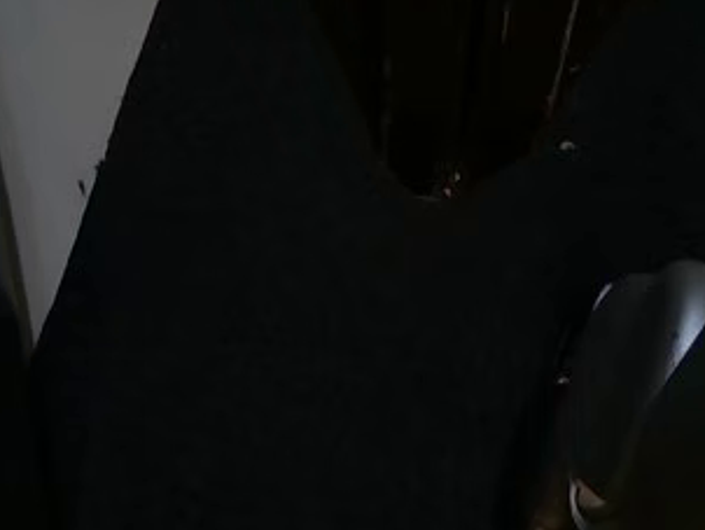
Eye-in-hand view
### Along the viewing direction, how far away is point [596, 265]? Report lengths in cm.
It's about 57.5 centimeters away.

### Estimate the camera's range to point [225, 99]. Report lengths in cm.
It's roughly 63.2 centimeters from the lens.

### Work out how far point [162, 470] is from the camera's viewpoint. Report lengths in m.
0.538 meters from the camera.

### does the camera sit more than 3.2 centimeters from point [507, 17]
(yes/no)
Yes.

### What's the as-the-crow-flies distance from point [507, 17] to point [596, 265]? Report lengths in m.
My estimate is 0.518 meters.

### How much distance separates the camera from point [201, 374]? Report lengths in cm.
Around 56.0 centimeters.

